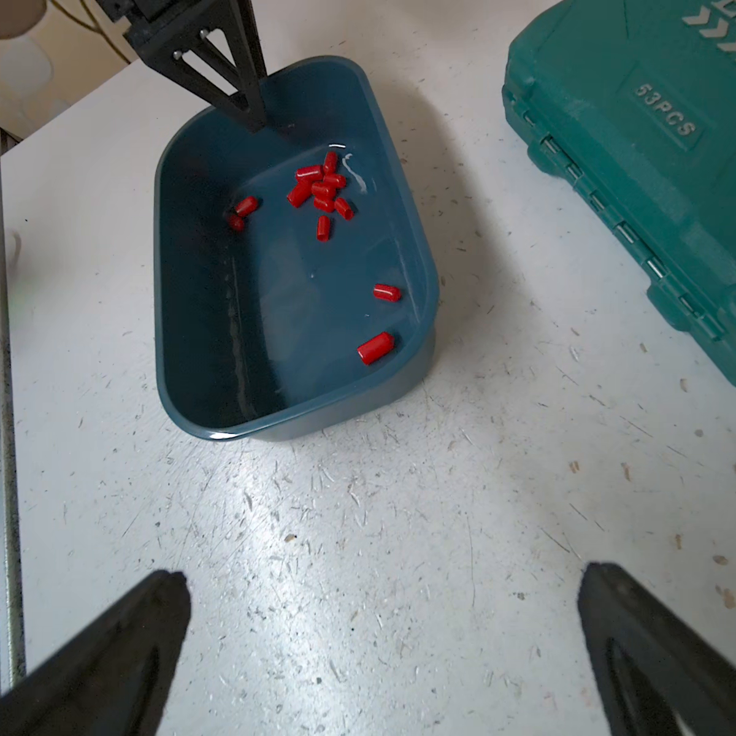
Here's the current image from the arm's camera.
how much left or right till im lined up with the green case at column 732, row 191
right: 163 millimeters
From the camera's perspective on the wrist, up or down to point at the green case at column 732, row 191?
up
Find the distance between the green case at column 732, row 191 and the camera.
190 millimeters
